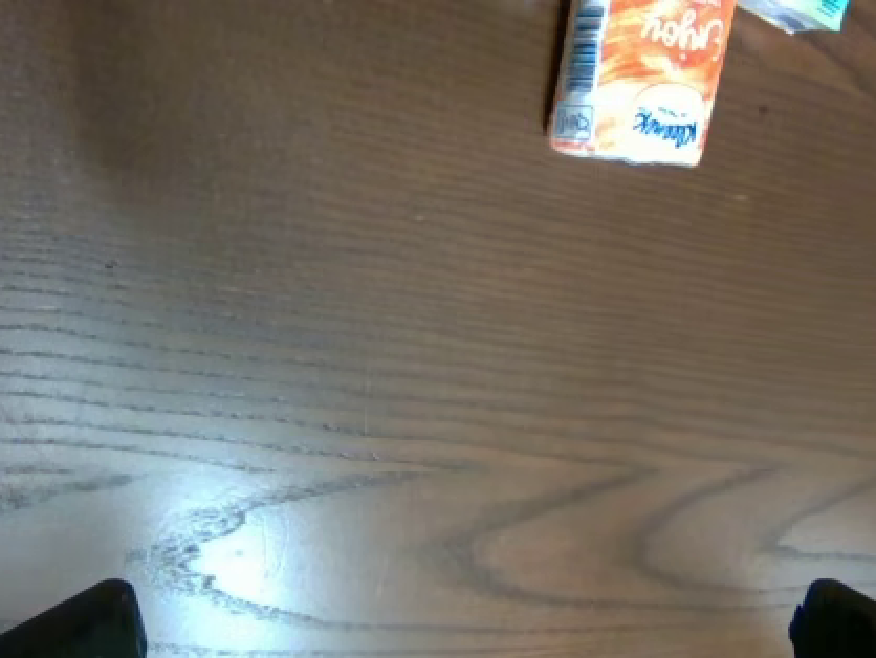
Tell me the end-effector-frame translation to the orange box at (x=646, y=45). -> right by 6.1 centimeters, then up by 7.3 centimeters, then forward by 17.5 centimeters
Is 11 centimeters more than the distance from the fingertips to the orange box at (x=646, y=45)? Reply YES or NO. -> NO
